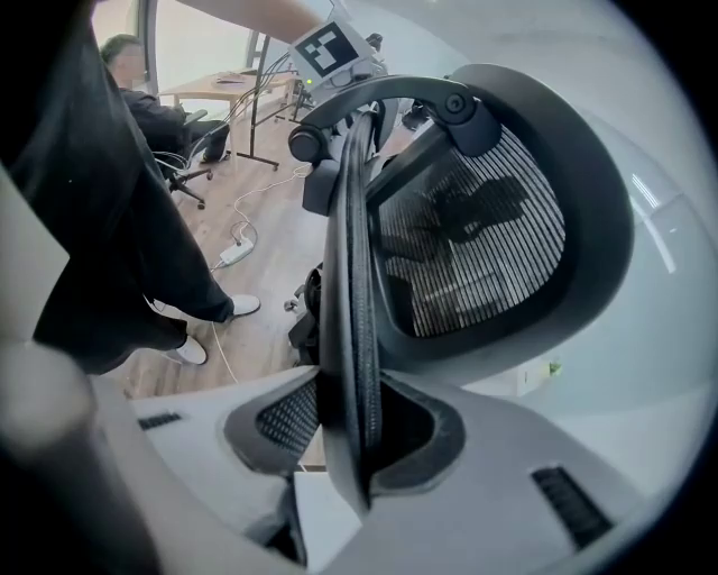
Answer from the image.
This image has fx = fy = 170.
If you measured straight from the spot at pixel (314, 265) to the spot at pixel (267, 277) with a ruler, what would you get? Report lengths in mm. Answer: 343 millimeters
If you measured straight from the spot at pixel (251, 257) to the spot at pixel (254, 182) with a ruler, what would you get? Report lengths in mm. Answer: 775 millimeters
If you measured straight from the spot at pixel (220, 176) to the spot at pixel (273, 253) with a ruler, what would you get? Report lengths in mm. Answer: 971 millimeters
